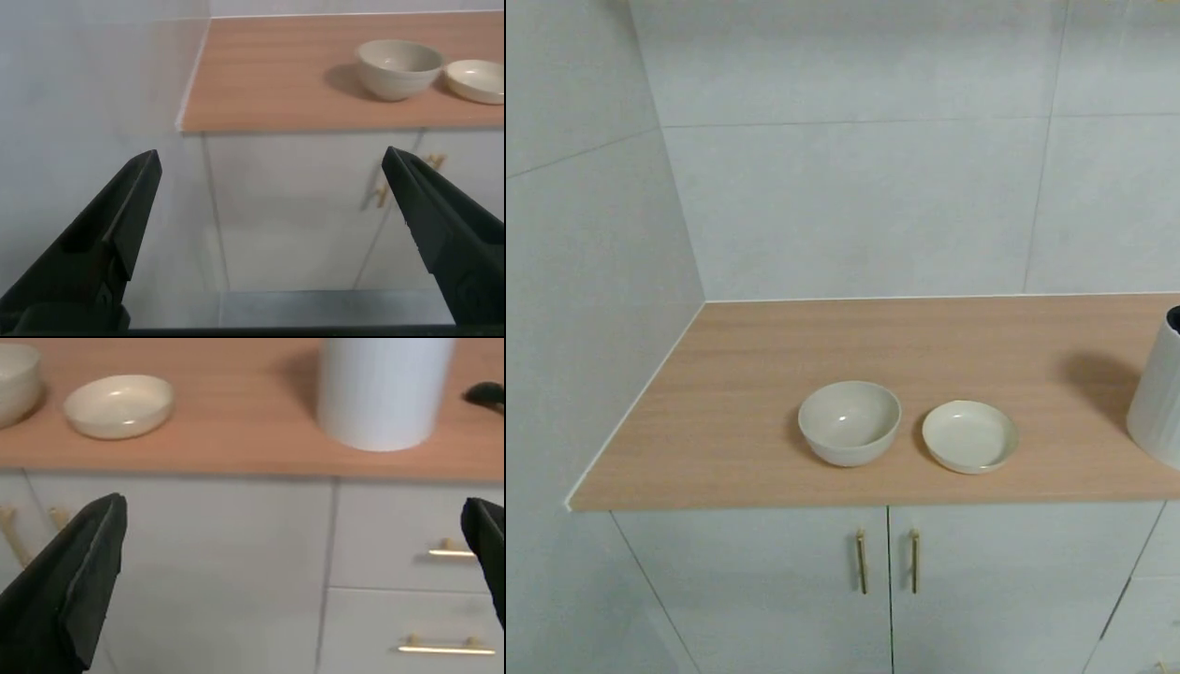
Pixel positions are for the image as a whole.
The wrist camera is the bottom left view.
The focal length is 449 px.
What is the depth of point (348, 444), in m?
0.51
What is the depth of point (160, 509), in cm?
57.1
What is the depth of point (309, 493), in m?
0.53
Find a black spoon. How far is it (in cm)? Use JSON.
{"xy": [492, 396], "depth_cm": 57.1}
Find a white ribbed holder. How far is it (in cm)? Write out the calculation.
Pixel: (387, 356)
Edge pixels: (320, 355), (447, 364)
Size in pixels = √((447 - 320)² + (364 - 355)²) = 127 px
Real size ≈ 13.0 cm
Distance from the camera = focal length × real size / size in pixels = 449 × 13.0 / 127 = 46.0 cm
